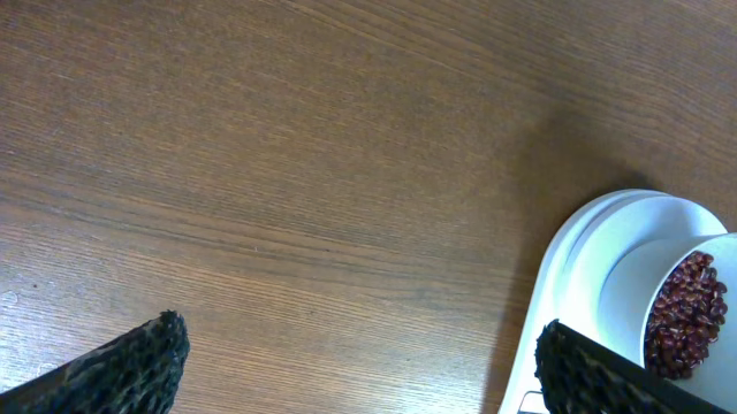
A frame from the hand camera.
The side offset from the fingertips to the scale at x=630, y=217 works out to eighteen centimetres right.
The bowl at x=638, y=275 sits twenty-one centimetres from the gripper's fingertips.
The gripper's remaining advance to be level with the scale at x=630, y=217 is fifteen centimetres.
